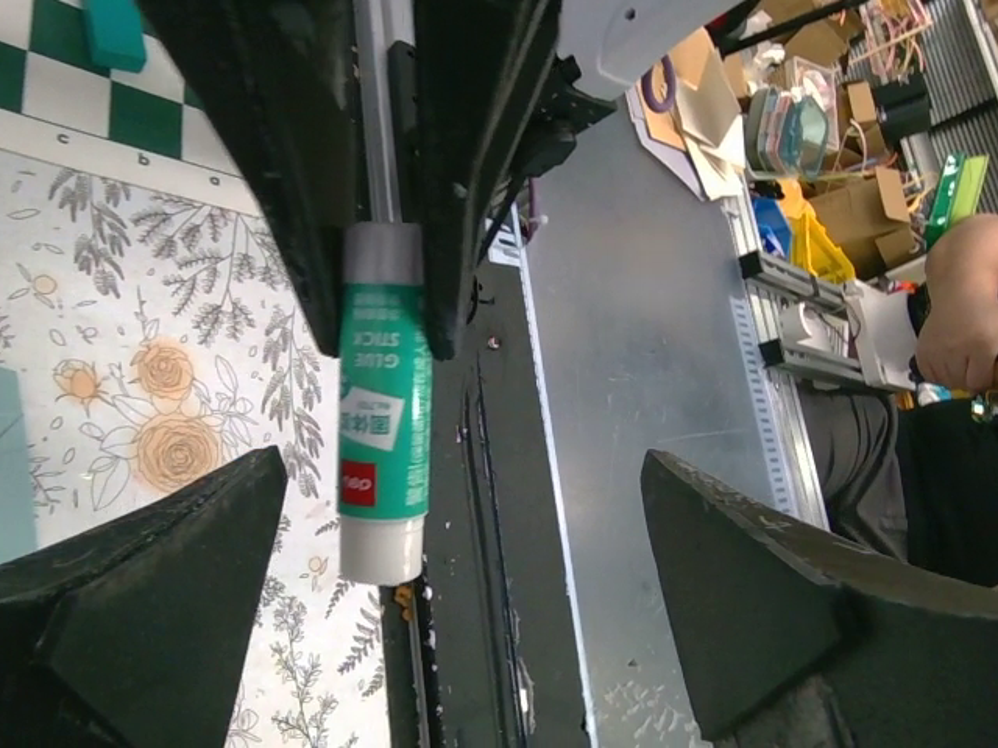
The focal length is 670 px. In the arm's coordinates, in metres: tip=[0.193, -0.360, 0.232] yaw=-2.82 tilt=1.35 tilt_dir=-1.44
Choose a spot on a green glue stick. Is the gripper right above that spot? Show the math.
Green glue stick: pixel (384, 346)
Spot straight below the gripper: (162, 568)
Gap right in the picture ≈ -0.027 m, after correcting for the viewing angle (in raw pixels, the point is right of the landing spot)
Gap up in the picture ≈ 0.017 m
Picture right, in the arm's axes = (cos(yaw), sin(yaw)) = (cos(-2.82), sin(-2.82)) = (-0.949, -0.316)
Picture up, in the arm's axes = (-sin(yaw), cos(yaw)) = (0.316, -0.949)
Move = gap right * picture right + gap up * picture up = -0.027 * (-0.949, -0.316) + 0.017 * (0.316, -0.949) = (0.031, -0.008) m
New position = tip + move = (0.193, -0.360) + (0.031, -0.008) = (0.224, -0.368) m
Distance to move = sqrt(0.031^2 + (-0.008)^2) = 0.032 m
Lined up (within 0.02 m)? 0.032 >= 0.02, so no
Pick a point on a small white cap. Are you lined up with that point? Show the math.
Small white cap: pixel (379, 541)
Spot straight below the gripper: (162, 568)
Gap right in the picture ≈ -0.016 m, after correcting for the viewing angle (in raw pixels, the point is right of the landing spot)
Gap up in the picture ≈ -0.018 m, after correcting for the viewing angle (in raw pixels, the point is above the landing spot)
Picture right, in the arm's axes = (cos(yaw), sin(yaw)) = (cos(-2.82), sin(-2.82)) = (-0.949, -0.316)
Picture up, in the arm's axes = (-sin(yaw), cos(yaw)) = (0.316, -0.949)
Move = gap right * picture right + gap up * picture up = -0.016 * (-0.949, -0.316) + (-0.018) * (0.316, -0.949) = (0.009, 0.022) m
New position = tip + move = (0.193, -0.360) + (0.009, 0.022) = (0.202, -0.338) m
Distance to move = sqrt(0.009^2 + 0.022^2) = 0.024 m
Lined up (within 0.02 m)? 0.024 >= 0.02, so no
